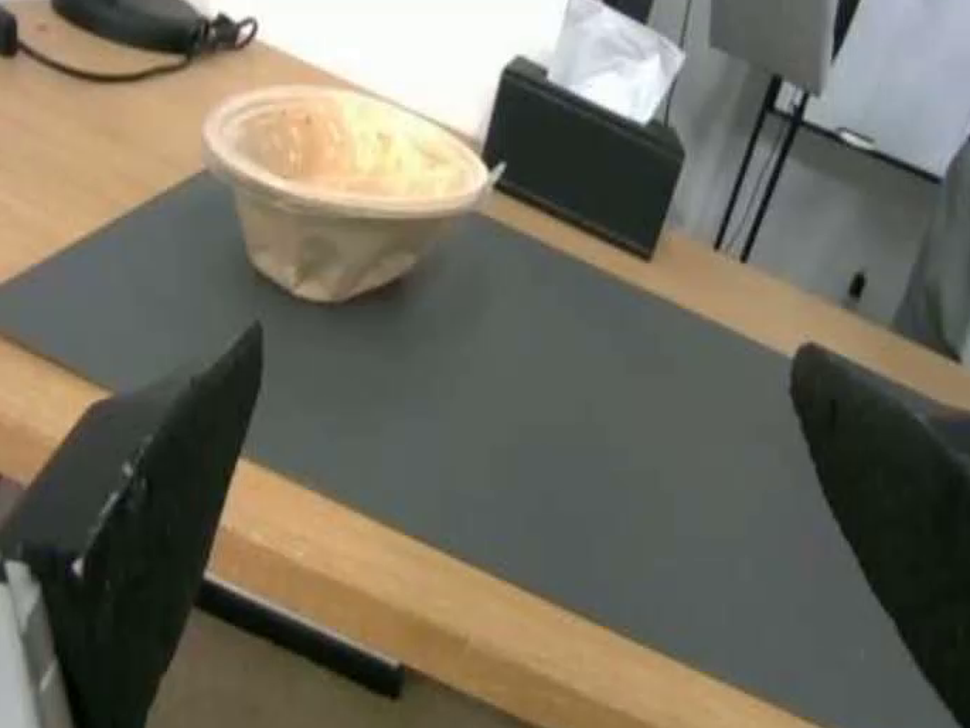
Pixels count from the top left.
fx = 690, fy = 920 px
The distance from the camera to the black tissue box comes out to 71 cm.
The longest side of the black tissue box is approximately 19 cm.
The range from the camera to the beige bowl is 37 cm.
